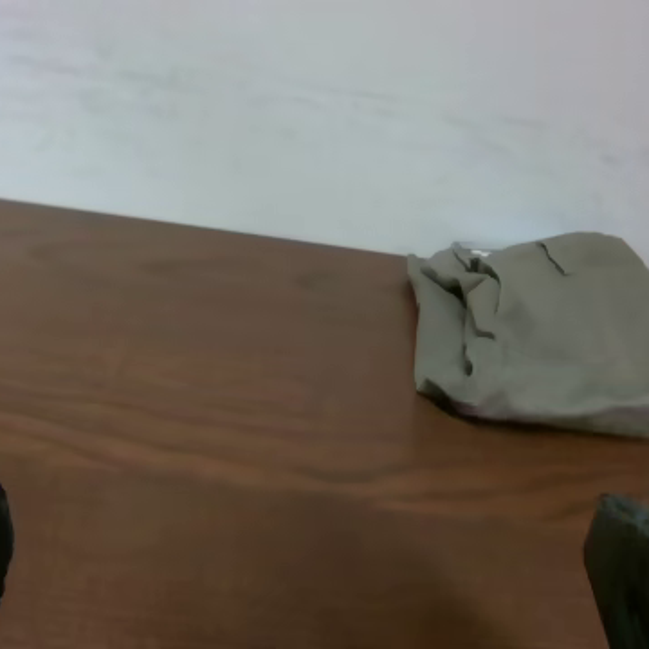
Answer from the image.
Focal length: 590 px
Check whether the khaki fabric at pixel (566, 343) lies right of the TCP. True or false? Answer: true
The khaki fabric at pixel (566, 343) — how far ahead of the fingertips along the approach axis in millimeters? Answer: Estimated 313 millimetres.
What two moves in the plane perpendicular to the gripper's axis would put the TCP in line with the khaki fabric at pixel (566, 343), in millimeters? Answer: Go 194 millimetres to the right and 121 millimetres down.
